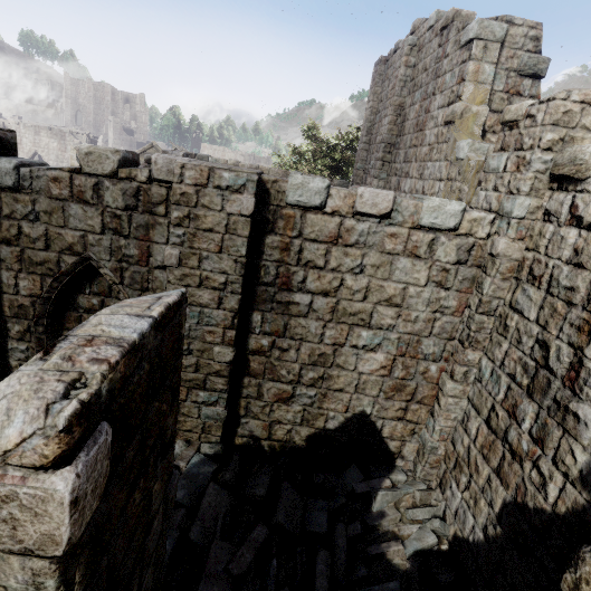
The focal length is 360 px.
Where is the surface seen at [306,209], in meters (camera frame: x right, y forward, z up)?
(0.17, 5.93, 1.44)

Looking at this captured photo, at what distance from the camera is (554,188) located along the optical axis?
546 cm

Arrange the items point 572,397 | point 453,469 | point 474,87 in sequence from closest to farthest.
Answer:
1. point 572,397
2. point 453,469
3. point 474,87

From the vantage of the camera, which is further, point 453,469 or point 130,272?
point 453,469

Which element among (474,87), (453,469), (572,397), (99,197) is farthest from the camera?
(474,87)

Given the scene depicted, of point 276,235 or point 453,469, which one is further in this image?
point 453,469

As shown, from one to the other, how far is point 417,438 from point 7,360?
8.39 metres

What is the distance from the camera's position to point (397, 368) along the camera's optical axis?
7011 mm

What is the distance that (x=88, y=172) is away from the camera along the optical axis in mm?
5608

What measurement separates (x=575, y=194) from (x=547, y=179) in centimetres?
62

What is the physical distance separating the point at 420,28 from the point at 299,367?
13.3 m

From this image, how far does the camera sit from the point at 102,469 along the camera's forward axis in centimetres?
113

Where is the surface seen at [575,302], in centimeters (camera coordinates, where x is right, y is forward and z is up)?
(356, 481, -8)

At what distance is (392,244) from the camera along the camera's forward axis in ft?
20.3

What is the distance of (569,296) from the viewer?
493 cm

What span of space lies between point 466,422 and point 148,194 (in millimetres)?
6882

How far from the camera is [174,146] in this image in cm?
3085

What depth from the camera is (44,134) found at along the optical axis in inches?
1522

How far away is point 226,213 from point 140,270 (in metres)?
1.99

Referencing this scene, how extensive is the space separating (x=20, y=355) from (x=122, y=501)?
23.1 ft

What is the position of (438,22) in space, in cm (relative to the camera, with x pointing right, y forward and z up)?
(446, 1125, 857)

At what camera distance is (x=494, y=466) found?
5.86 meters
